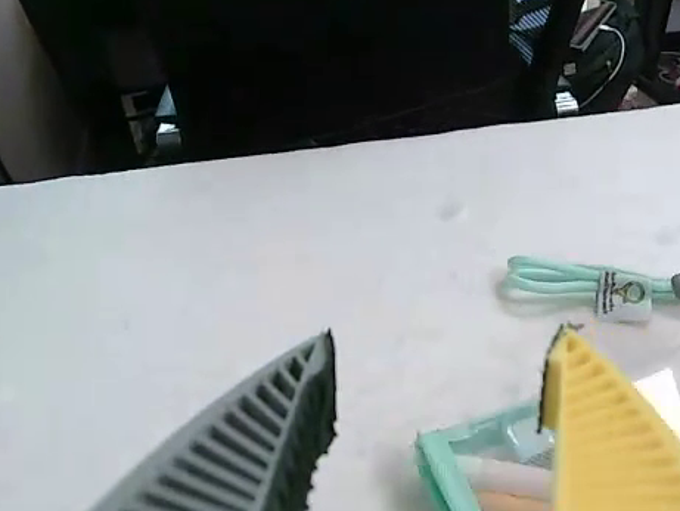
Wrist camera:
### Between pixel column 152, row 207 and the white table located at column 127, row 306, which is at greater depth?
Pixel column 152, row 207.

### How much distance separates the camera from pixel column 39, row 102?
158.0 cm.

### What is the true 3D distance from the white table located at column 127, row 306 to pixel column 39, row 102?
138.2 cm.

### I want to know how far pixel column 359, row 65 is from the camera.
72.0 cm.

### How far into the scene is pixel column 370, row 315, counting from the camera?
36.0 cm.

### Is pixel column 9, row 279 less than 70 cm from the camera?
Yes.

